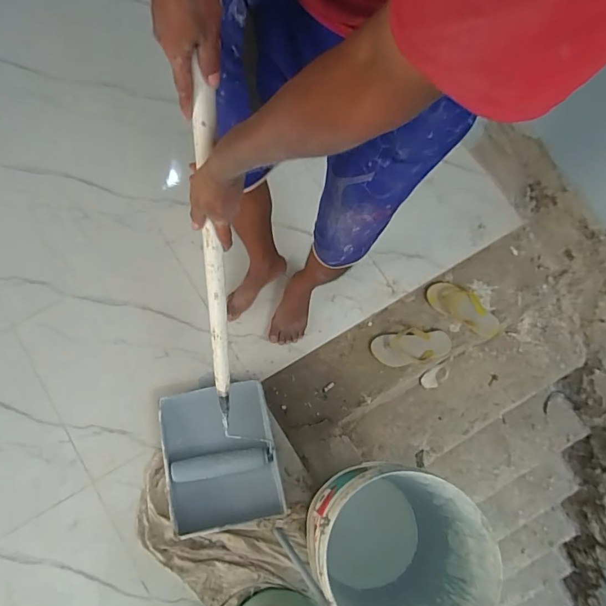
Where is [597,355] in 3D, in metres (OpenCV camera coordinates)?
(0.898, 0.174, 1.441)

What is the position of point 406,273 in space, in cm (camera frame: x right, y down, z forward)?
(29.4, -7.8, 132.9)

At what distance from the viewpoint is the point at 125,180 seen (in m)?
1.64

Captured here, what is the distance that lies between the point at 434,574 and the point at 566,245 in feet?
3.34

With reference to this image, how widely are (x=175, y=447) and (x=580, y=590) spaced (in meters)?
2.34

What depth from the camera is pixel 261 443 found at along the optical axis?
1.05 metres

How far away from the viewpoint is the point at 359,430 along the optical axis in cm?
136.0

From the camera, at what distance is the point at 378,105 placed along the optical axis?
36.4 cm

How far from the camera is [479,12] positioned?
251 mm

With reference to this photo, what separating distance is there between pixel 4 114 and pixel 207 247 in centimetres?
130.5

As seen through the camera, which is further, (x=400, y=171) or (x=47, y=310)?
(x=47, y=310)

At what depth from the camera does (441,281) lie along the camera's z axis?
53.68 inches

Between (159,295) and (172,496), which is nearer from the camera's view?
(172,496)

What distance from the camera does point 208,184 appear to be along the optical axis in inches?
22.00

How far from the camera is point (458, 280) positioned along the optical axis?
1.44 m

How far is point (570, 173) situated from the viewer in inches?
49.78

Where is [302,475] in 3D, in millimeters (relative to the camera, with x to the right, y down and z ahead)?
(-4, 462, 1103)

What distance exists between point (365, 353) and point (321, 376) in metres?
0.15

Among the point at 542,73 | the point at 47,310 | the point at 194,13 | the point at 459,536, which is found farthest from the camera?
the point at 47,310

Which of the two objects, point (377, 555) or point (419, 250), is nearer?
point (377, 555)

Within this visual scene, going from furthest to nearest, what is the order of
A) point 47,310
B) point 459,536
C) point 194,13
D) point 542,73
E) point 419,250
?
1. point 419,250
2. point 47,310
3. point 459,536
4. point 194,13
5. point 542,73

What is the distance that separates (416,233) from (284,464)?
781 millimetres

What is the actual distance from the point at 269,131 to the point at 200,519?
0.87m
